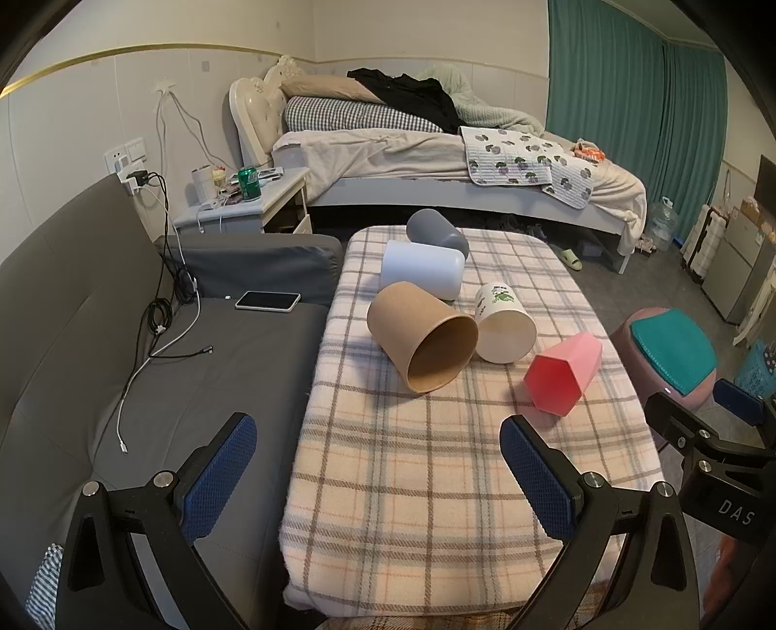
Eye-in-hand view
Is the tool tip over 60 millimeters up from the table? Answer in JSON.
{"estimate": true}

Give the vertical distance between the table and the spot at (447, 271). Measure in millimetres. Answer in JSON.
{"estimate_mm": 52}

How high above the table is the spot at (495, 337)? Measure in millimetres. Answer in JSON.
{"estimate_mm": 36}

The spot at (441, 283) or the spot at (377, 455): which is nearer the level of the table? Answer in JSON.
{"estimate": "spot at (377, 455)"}

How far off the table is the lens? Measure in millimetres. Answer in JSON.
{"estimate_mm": 251}

